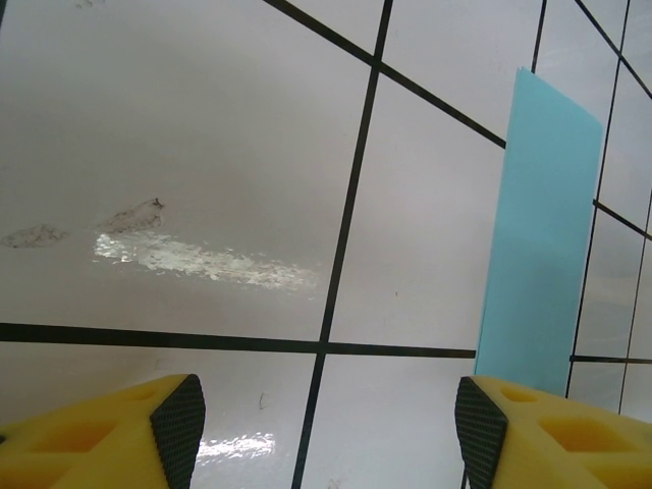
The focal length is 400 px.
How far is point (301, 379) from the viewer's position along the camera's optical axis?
0.430 feet

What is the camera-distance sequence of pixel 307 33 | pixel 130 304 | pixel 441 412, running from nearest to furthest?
1. pixel 130 304
2. pixel 307 33
3. pixel 441 412

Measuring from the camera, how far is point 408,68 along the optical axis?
0.150m

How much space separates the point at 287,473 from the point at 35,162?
0.114m

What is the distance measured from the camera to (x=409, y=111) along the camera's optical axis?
0.152 meters

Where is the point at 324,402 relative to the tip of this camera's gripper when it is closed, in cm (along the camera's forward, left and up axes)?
(4.4, 0.1, -1.9)

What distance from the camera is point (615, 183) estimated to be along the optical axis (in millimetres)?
274

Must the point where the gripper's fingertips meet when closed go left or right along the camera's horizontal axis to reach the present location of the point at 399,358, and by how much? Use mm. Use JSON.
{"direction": "right", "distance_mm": 28}

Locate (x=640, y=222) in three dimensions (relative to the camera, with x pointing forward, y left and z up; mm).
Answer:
(308, -244, 19)

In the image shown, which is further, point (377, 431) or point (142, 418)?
point (377, 431)

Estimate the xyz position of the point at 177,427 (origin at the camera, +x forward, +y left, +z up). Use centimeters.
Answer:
(8.2, 3.0, -3.7)

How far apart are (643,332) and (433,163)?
29.7cm

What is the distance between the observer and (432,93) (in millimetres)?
159

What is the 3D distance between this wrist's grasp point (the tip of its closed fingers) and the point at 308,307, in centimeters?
4.0

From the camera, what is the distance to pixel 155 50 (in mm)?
99

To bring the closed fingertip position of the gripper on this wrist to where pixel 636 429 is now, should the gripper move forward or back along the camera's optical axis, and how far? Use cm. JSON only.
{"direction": "back", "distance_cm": 2.8}

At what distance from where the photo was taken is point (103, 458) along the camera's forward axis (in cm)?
5.9

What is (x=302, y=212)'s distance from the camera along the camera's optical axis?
0.127 meters

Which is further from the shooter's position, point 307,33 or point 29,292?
point 307,33

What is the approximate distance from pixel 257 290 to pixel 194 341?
2.3cm

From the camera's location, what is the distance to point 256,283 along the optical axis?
0.392ft

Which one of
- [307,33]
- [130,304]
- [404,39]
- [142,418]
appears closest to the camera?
[142,418]

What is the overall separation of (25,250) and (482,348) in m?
0.182

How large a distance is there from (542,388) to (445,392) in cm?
9.2

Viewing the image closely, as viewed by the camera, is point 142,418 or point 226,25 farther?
point 226,25

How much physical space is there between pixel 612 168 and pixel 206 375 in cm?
29.0

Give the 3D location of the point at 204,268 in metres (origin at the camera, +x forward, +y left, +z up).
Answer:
(0.110, 0.033, -0.006)
